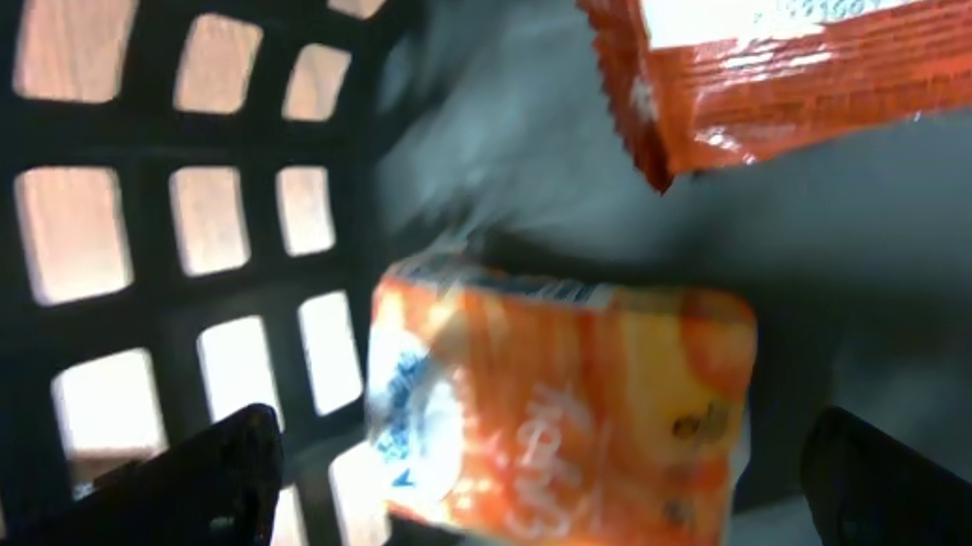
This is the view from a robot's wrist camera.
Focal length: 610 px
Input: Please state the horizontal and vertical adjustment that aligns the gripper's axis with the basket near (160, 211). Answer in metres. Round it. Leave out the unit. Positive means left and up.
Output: 0.06, 0.03
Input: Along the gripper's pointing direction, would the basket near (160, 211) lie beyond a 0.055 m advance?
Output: no
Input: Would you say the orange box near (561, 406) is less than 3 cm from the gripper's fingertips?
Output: yes
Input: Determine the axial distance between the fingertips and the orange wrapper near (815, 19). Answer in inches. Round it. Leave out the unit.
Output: 1
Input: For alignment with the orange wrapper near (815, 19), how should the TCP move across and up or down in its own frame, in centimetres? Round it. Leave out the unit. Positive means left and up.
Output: -4, 6
